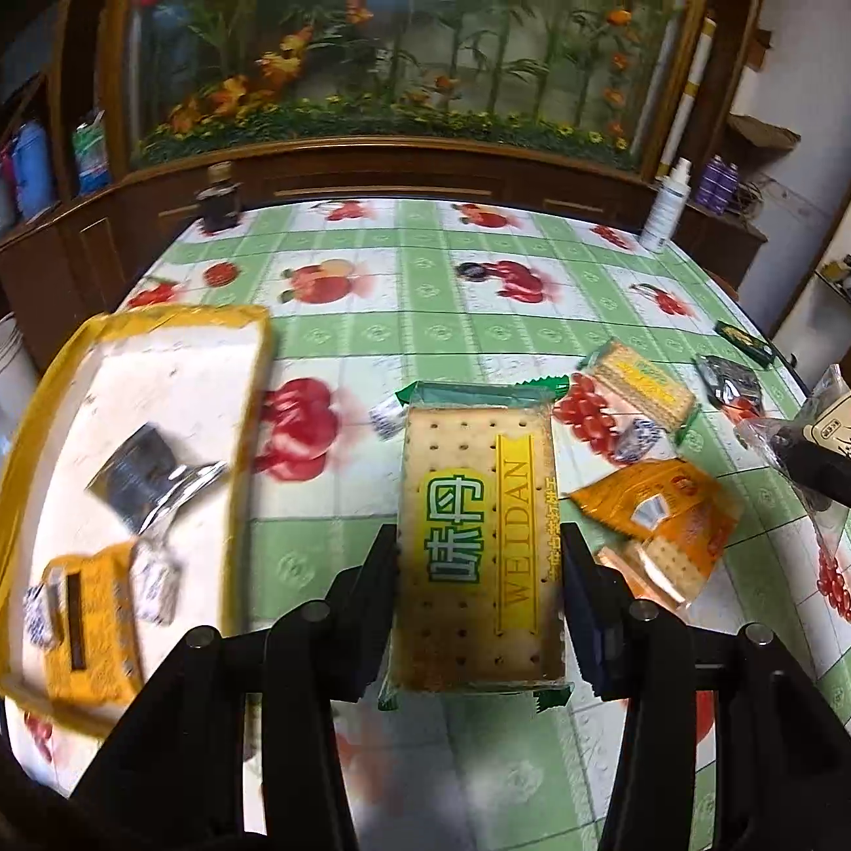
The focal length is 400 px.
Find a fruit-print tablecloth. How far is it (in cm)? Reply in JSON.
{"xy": [431, 294], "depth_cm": 37.2}
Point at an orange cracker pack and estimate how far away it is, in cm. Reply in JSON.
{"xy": [667, 516], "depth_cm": 21.5}
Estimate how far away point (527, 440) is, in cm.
12.4
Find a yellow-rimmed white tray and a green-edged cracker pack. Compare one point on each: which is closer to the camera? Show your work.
Yellow-rimmed white tray: at (169, 366), depth ≈ 25.3 cm
Green-edged cracker pack: at (478, 524), depth ≈ 11.0 cm
Comparison: 11.0 < 25.3
Answer: green-edged cracker pack
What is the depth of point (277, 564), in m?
0.190
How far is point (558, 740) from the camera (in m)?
0.154
